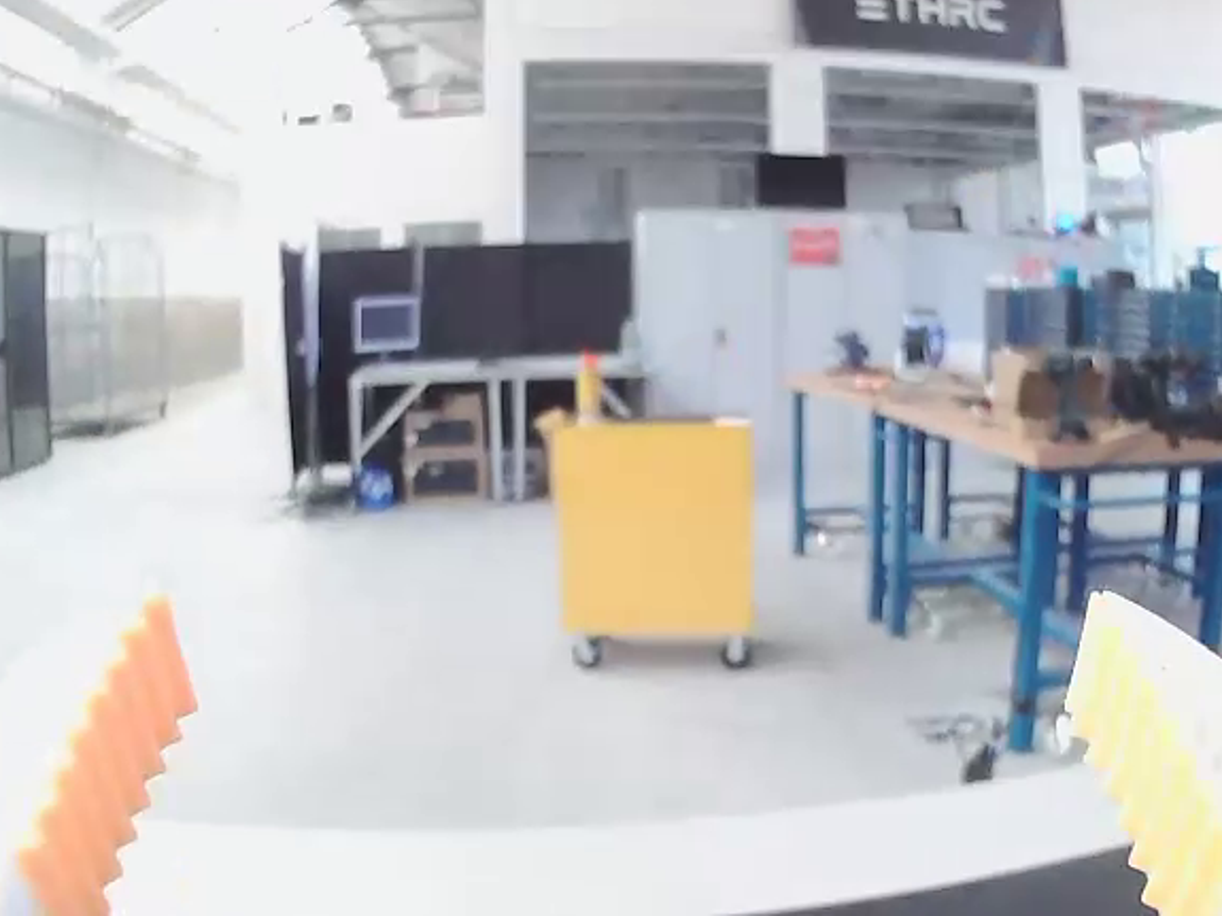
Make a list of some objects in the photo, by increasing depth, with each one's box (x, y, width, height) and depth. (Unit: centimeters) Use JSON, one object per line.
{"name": "cardboard box", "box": [990, 349, 68, 72], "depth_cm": 338.3}
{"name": "yellow tool cart", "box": [548, 419, 204, 248], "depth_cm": 435.4}
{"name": "cardboard box", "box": [404, 451, 85, 51], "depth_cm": 796.2}
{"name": "red sign", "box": [788, 225, 54, 41], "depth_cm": 801.7}
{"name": "grey metal cabinet", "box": [633, 210, 272, 277], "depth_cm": 807.4}
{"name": "cardboard box", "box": [404, 393, 83, 58], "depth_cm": 807.9}
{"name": "black partition panel", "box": [317, 249, 97, 214], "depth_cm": 811.8}
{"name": "computer monitor", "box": [353, 295, 68, 58], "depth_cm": 814.9}
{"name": "black partition panel", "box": [419, 247, 110, 112], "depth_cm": 826.9}
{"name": "black partition panel", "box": [525, 242, 106, 113], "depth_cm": 831.6}

